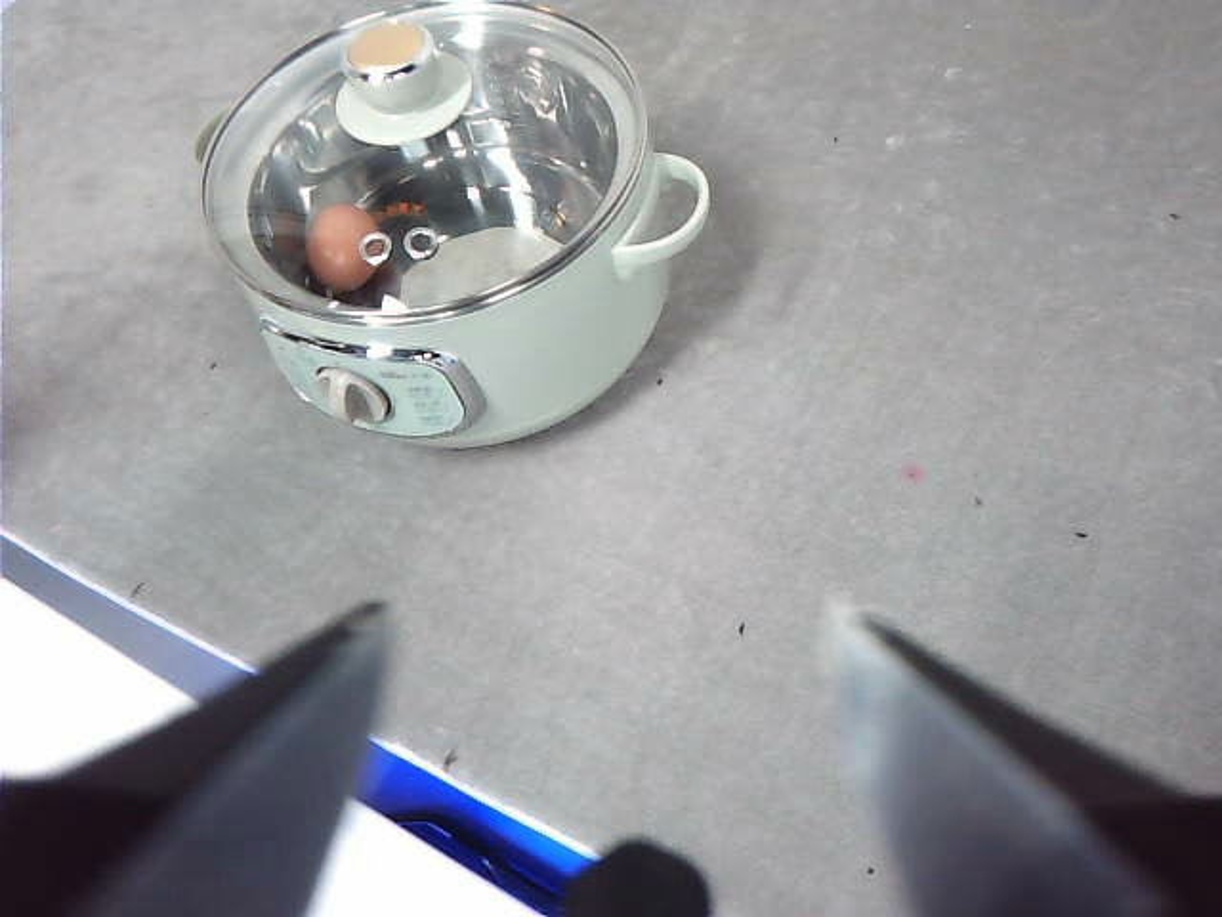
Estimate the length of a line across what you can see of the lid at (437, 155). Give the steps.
Actual size: about 23.4 cm
Edges: (224, 253), (626, 69)
Apparent size = sqrt((626 - 224)^2 + (253 - 69)^2) = 442 px
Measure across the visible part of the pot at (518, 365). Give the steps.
Actual size: about 23.9 cm
Edges: (266, 345), (642, 94)
Apparent size = sqrt((642 - 266)^2 + (345 - 94)^2) = 452 px
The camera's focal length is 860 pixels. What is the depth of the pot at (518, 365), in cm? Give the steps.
Depth = focal length * actual size / apparent size = 860 * 23.9 / 452 = 45.5 cm
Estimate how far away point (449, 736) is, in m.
0.436
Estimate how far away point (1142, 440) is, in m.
0.473
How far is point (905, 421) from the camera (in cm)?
49.6
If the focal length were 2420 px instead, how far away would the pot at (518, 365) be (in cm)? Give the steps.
Depth = focal length * actual size / apparent size = 2420 * 23.9 / 452 = 128.0 cm
